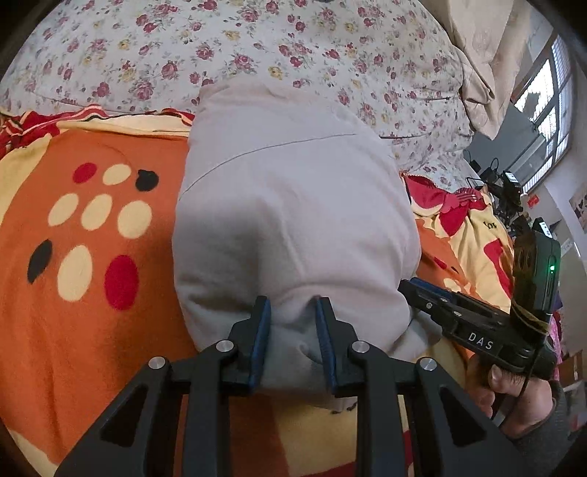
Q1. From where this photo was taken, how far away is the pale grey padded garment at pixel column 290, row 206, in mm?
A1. I'd estimate 129mm.

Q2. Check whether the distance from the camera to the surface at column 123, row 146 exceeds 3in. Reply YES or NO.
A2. YES

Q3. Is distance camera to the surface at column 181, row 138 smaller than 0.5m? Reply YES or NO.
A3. YES

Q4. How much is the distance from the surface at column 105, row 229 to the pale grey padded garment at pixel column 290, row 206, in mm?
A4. My estimate is 134mm.

